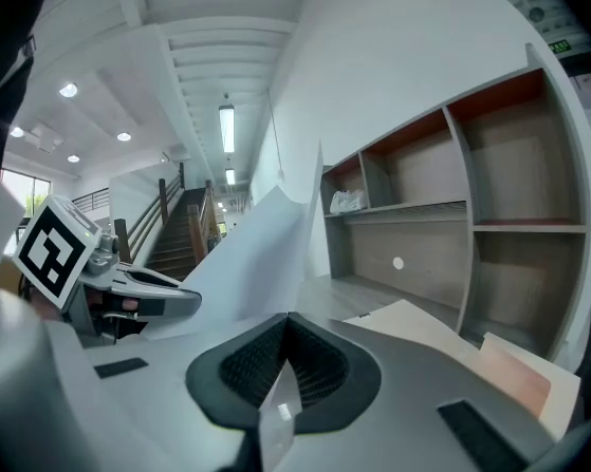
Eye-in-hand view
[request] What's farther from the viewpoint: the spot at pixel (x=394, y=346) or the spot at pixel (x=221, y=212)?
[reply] spot at pixel (x=221, y=212)
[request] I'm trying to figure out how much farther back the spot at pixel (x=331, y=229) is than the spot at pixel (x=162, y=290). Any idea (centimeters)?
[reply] 70.4
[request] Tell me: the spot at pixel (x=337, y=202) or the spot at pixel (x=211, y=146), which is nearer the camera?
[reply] spot at pixel (x=337, y=202)
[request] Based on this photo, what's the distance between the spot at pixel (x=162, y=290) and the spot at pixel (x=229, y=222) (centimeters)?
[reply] 468.4
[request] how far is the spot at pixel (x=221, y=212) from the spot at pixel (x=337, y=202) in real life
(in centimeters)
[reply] 440.4
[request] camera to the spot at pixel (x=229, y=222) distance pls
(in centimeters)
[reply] 443.2
